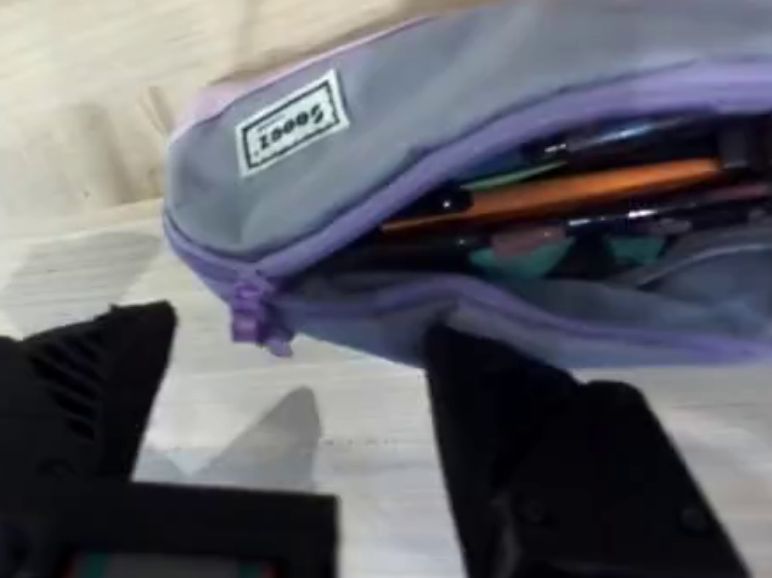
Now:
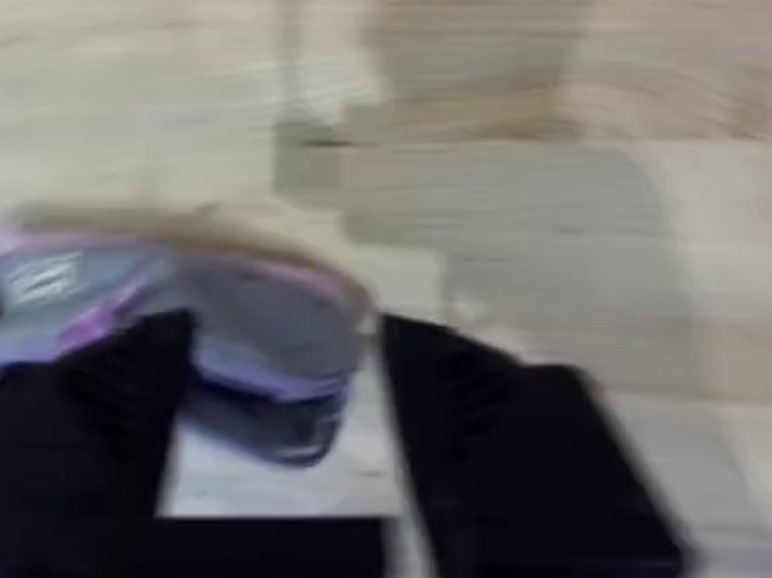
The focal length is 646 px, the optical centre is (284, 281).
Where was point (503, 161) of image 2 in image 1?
out of view
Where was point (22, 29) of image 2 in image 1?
out of view
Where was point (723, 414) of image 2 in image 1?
out of view
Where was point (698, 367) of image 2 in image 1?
out of view
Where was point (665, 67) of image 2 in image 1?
out of view
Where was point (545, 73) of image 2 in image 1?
out of view
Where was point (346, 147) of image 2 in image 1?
out of view
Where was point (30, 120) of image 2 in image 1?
out of view
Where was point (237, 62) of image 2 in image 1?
out of view
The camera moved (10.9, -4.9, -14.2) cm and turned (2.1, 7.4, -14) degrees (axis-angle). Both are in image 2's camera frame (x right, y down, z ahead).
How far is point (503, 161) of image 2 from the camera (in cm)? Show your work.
Same point in image 1: out of view, so can't triangulate
Estimated depth ≈ 31.3 cm
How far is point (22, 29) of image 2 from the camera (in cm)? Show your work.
Same point in image 1: out of view, so can't triangulate
Estimated depth ≈ 33.6 cm
